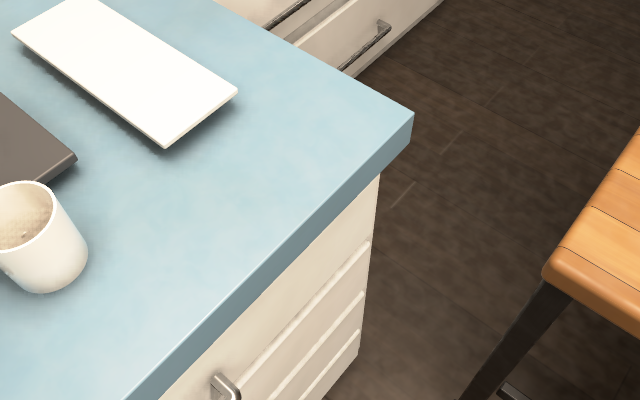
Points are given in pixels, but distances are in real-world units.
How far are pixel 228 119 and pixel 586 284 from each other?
48.1cm

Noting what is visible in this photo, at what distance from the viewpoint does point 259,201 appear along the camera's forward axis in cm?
61.3

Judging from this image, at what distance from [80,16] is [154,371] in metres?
0.513

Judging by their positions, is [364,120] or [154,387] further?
[364,120]

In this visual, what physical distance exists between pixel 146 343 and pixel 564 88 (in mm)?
1860

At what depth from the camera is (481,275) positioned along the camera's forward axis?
154.0cm

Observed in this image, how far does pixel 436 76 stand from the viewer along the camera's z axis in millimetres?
2008

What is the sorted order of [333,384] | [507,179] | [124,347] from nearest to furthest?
[124,347]
[333,384]
[507,179]

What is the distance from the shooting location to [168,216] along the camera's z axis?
604 millimetres

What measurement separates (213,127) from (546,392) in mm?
1123

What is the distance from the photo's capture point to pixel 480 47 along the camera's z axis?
2096mm

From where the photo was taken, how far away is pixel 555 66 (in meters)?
2.027

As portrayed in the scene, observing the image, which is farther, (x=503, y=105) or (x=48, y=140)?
(x=503, y=105)

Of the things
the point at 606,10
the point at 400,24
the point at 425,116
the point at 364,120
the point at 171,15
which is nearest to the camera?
the point at 364,120

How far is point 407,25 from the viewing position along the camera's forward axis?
2.074 metres

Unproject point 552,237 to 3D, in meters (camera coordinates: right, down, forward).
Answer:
(0.686, 0.111, 1.607)

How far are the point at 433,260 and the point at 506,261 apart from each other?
209 millimetres

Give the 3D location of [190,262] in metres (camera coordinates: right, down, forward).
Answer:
(-0.136, 0.065, 0.570)

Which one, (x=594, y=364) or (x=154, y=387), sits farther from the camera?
(x=594, y=364)

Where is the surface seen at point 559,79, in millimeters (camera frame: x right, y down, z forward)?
(874, -440, 1988)

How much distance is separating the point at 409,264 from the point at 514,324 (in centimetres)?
73.5

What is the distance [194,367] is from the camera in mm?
593

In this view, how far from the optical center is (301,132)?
2.204ft
